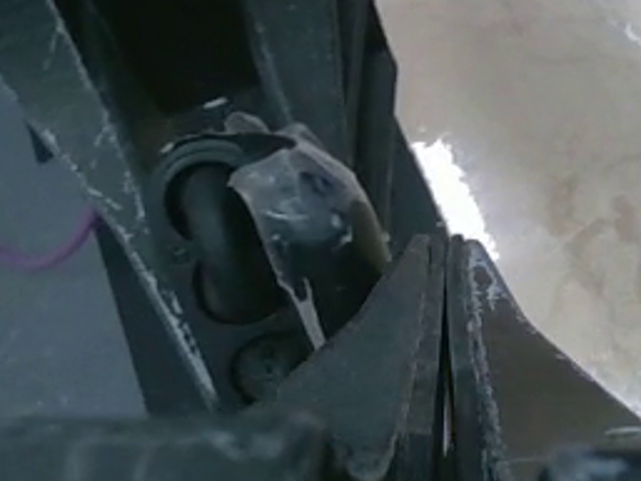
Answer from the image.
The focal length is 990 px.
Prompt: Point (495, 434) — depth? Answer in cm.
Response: 7.6 cm

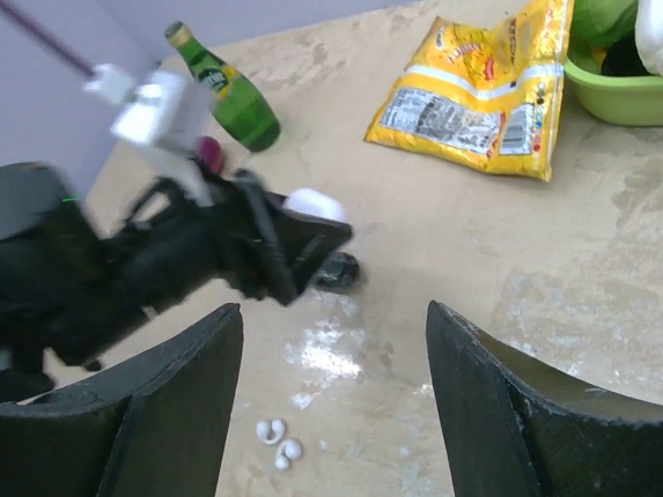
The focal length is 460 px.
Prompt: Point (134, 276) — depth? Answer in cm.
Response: 27.2 cm

